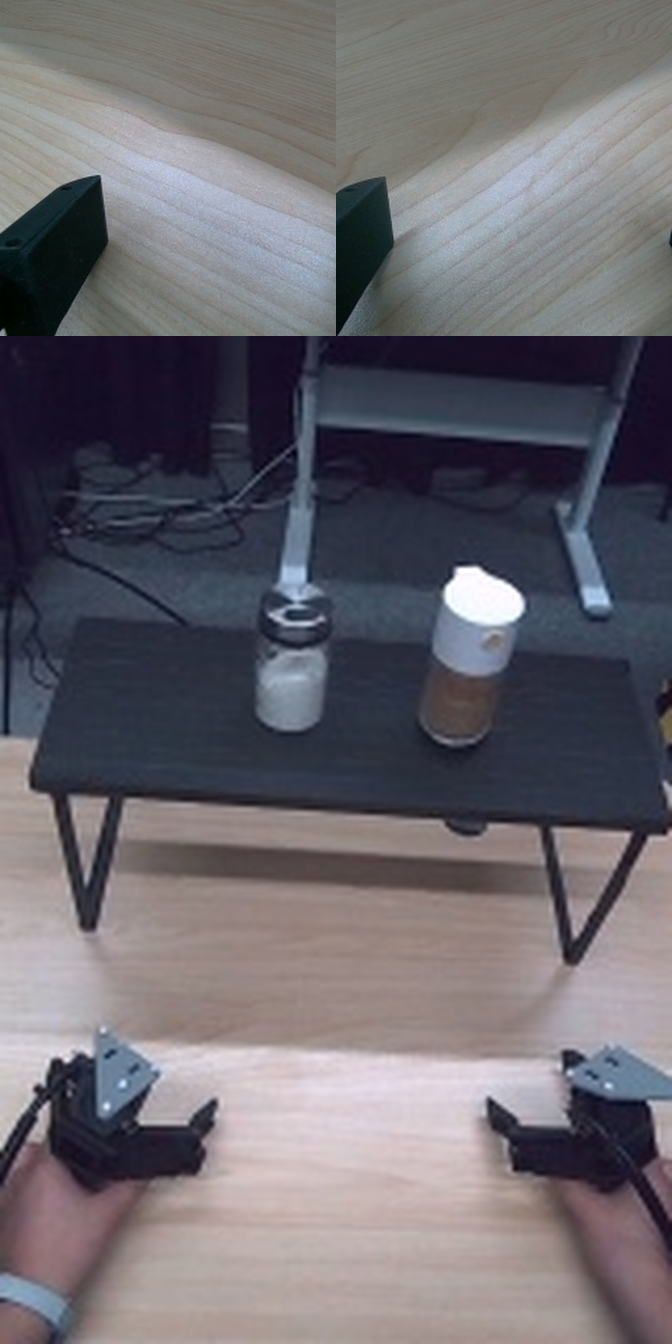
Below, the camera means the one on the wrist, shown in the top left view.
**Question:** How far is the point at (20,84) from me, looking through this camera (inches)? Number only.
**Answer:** 5.7

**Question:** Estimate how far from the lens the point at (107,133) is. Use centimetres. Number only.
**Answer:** 12.2

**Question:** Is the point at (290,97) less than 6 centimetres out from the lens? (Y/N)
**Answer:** N

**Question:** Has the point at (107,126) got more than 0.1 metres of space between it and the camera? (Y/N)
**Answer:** Y

